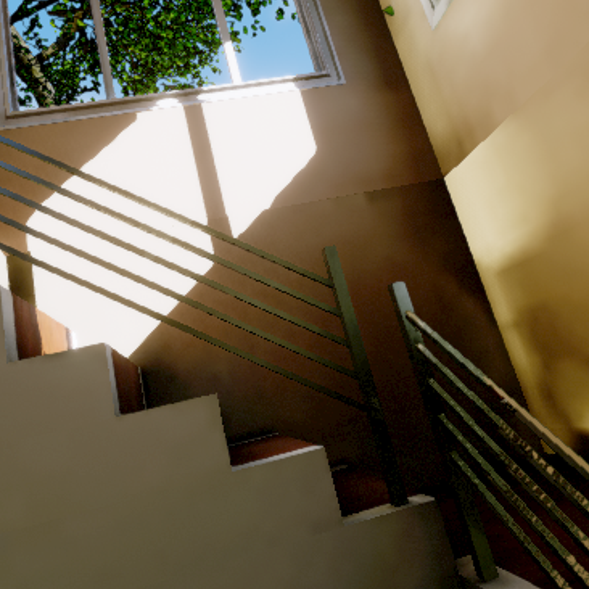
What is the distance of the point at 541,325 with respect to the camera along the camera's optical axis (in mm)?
2506

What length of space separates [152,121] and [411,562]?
92.2 inches

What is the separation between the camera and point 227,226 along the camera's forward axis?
8.78 ft

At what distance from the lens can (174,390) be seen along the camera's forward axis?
2.46 metres

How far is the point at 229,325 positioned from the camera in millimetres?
2571

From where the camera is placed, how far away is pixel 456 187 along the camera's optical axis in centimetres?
288

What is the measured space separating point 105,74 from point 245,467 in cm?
235

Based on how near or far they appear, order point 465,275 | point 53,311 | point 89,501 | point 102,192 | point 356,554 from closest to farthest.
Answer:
point 89,501
point 356,554
point 53,311
point 102,192
point 465,275

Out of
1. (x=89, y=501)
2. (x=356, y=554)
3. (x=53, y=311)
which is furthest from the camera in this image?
(x=53, y=311)

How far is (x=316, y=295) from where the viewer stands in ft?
8.81

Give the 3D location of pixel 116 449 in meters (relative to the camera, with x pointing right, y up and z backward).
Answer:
(-0.49, -0.42, -1.44)

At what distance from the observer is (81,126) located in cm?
264

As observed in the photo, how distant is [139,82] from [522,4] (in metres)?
18.3

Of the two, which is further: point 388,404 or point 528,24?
point 388,404

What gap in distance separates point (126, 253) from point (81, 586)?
1.55m

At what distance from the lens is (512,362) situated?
280 centimetres

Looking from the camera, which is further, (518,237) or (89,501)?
(518,237)

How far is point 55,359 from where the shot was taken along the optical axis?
4.78ft

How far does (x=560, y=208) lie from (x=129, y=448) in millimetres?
1898

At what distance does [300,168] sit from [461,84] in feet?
3.06

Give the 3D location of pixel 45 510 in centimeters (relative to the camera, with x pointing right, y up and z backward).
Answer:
(-66, -56, -138)

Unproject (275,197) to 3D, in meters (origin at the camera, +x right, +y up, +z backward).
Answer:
(-0.11, 0.54, -2.76)

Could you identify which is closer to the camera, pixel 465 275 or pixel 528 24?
pixel 528 24
